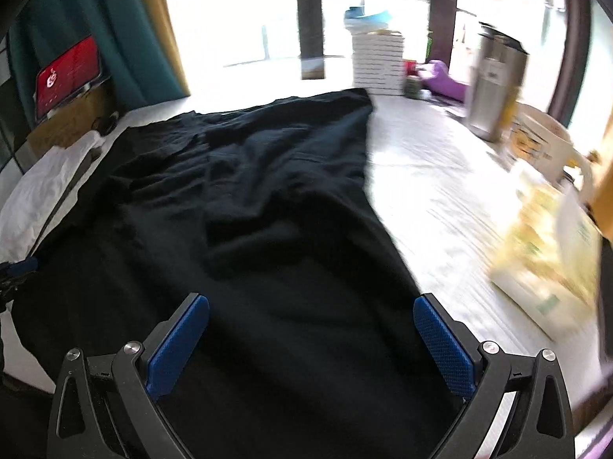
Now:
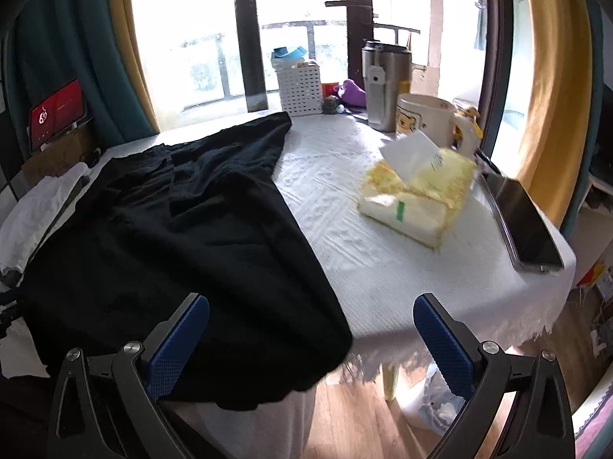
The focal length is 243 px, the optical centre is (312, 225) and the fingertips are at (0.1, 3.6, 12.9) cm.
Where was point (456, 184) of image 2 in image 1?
[593, 269]
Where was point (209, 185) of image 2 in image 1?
[271, 200]
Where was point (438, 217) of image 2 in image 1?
[577, 318]
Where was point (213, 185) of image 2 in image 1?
[280, 202]
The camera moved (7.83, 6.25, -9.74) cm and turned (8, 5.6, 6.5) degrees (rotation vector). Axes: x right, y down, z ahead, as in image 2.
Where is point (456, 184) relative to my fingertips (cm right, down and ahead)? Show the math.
In image 1: (593, 269)
Lens distortion: too large to triangulate
Depth ≈ 19.8 cm
Right of the camera ≈ 13.6 cm
Down from the camera ≈ -3.9 cm
Offset = (right, down, depth) - fingertips = (13.6, -3.9, 19.8) - (0.1, 3.6, 12.9) = (13.5, -7.5, 6.9) cm
Between the fingers? no
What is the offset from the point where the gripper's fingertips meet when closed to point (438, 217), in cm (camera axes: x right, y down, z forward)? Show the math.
In image 1: (577, 318)
Lens distortion: too large to triangulate
Depth ≈ 18.6 cm
Right of the camera ≈ 10.7 cm
Down from the camera ≈ -0.7 cm
Offset = (right, down, depth) - fingertips = (10.7, -0.7, 18.6) - (0.1, 3.6, 12.9) = (10.6, -4.3, 5.7) cm
Between the fingers? no
